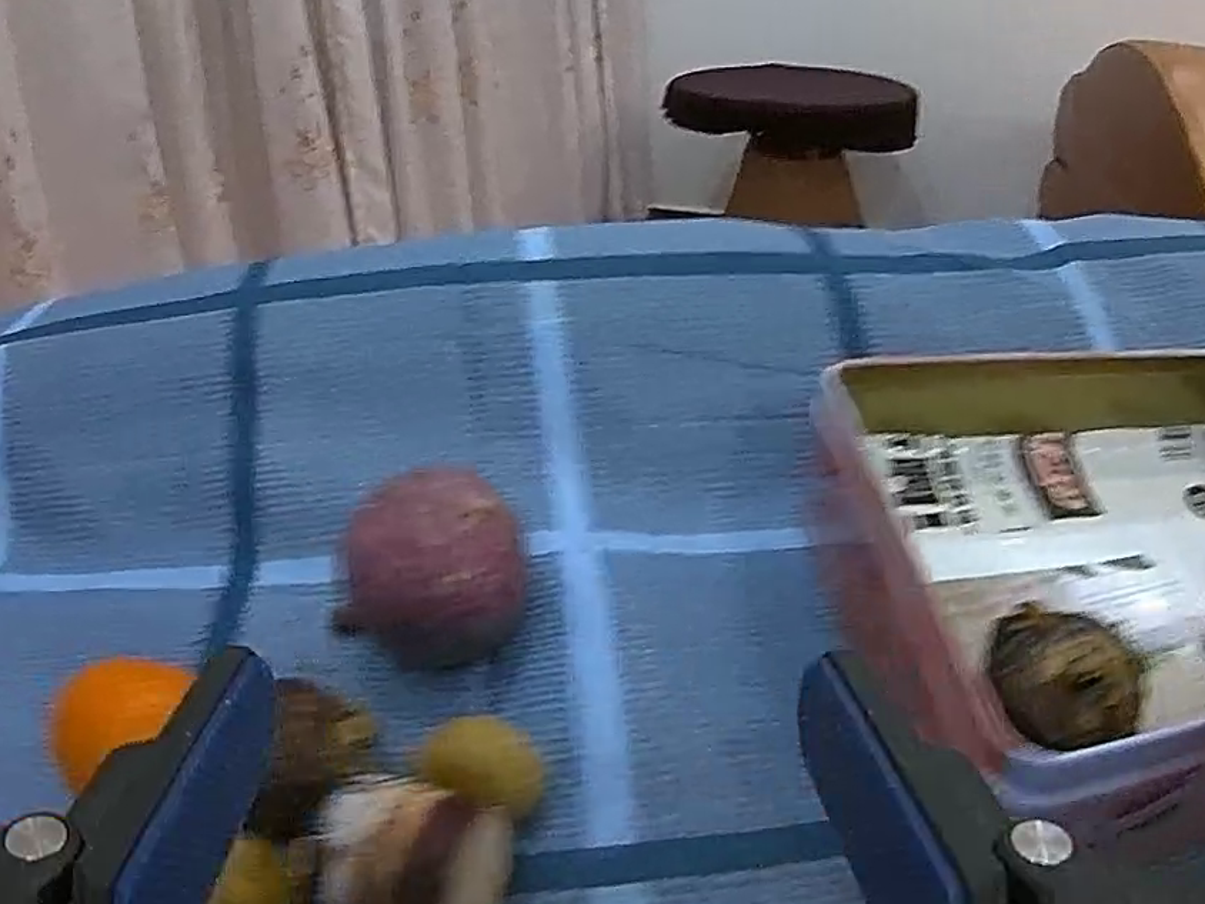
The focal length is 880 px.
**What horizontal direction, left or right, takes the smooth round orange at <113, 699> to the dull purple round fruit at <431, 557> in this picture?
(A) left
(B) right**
B

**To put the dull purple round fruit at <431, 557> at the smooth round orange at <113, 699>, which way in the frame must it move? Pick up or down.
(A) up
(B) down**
B

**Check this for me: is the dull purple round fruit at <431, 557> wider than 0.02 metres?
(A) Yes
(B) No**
A

